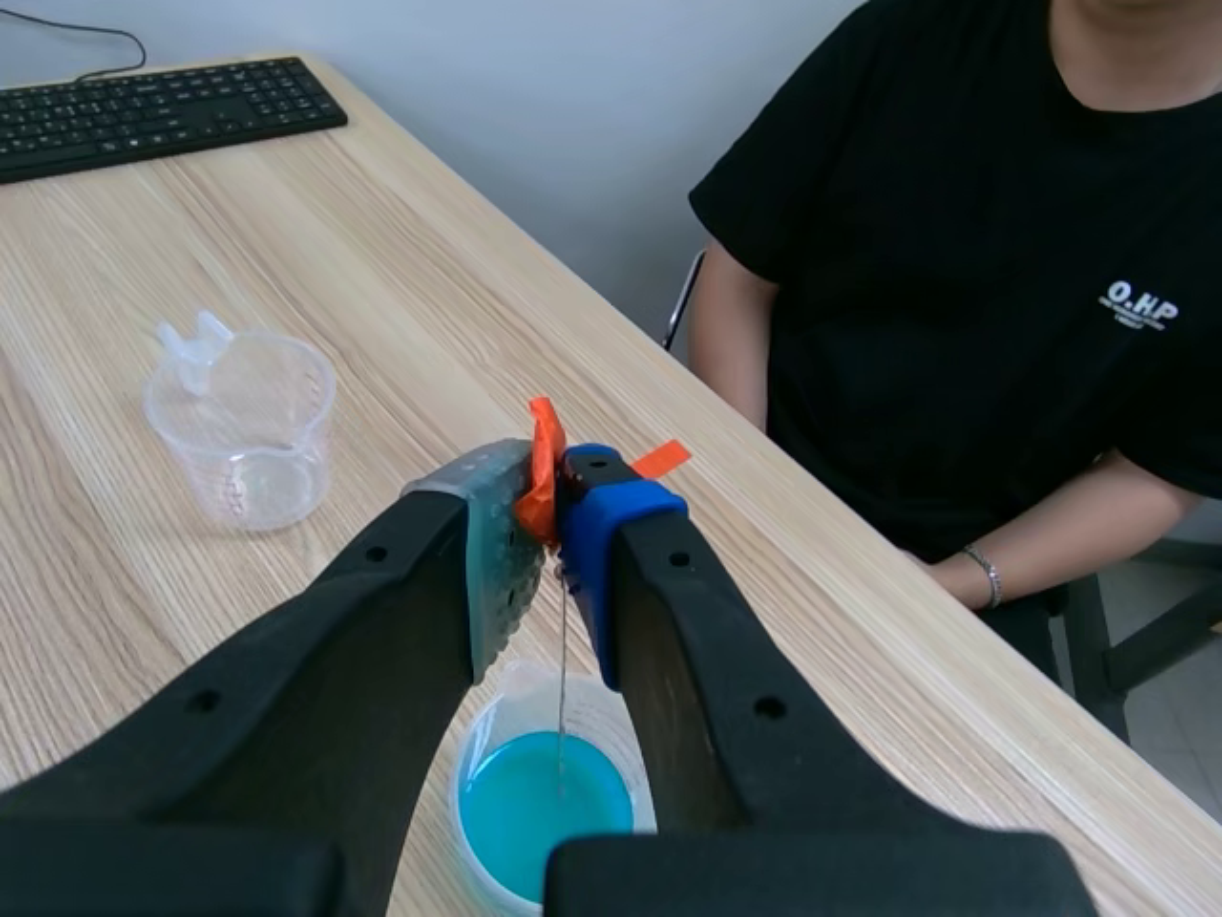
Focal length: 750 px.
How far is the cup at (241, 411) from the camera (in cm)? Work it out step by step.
Real size ≈ 11.0 cm
Opposite edges: (217, 521), (260, 331)
Apparent size = √((260 - 217)² + (521 - 331)²) = 195 px
Distance from the camera = focal length × real size / apparent size = 750 × 11.0 / 195 = 42.3 cm
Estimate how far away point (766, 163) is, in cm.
67.0
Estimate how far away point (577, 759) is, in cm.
36.1
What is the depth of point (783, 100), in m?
0.648
